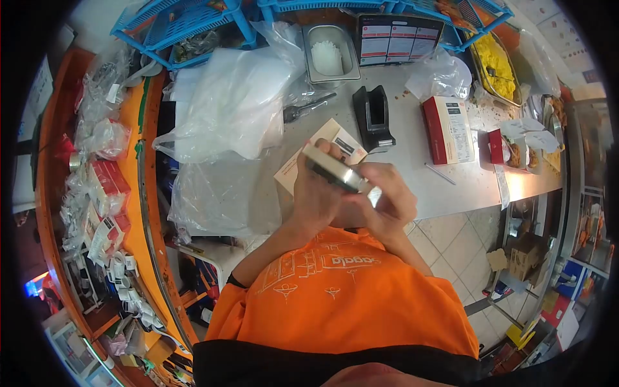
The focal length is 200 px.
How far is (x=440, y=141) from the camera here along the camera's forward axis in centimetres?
41.0

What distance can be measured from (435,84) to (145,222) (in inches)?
40.28

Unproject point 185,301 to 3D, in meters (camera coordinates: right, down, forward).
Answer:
(-0.944, 0.770, 1.038)

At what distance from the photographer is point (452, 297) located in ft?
0.888

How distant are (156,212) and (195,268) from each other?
0.684 m

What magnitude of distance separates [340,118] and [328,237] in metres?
0.288

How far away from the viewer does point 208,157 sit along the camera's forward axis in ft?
1.447

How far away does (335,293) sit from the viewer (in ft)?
0.781

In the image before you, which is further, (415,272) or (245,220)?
(245,220)

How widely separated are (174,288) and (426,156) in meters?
1.003

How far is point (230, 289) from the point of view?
11.91 inches

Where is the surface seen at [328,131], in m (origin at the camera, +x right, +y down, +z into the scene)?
(0.025, -0.131, 0.398)

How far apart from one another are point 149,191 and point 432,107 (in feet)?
2.997

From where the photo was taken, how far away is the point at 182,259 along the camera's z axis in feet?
3.506

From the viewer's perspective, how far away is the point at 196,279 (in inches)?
40.90

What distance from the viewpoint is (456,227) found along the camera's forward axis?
128.1cm

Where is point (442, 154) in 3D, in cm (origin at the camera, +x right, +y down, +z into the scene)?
(31.3, -9.9, 41.4)

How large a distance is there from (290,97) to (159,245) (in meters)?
0.685

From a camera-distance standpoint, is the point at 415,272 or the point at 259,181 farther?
the point at 259,181

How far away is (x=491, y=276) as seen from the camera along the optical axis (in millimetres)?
1250

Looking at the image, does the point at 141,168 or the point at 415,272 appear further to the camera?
the point at 141,168
